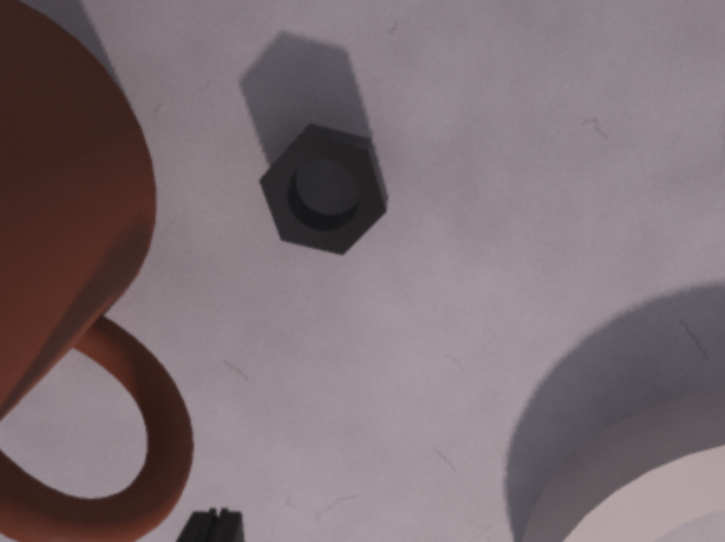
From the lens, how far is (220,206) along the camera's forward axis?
0.589 feet

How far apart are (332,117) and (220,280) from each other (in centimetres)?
5.1

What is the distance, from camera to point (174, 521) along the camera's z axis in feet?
0.705

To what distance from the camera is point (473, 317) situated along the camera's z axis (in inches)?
7.31

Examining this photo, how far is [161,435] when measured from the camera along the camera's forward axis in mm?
157

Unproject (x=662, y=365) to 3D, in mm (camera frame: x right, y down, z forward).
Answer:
(81, 26, 187)

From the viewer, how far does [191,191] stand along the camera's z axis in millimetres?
179

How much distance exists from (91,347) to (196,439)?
0.168 ft

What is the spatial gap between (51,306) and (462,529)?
13.8 cm

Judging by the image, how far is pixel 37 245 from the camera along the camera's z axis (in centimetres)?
12.3

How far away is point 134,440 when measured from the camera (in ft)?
0.674

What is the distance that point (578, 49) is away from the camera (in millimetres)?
161

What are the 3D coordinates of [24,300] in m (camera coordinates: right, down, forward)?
(-0.054, 0.005, 0.119)

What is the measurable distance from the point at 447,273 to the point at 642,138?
0.187 feet
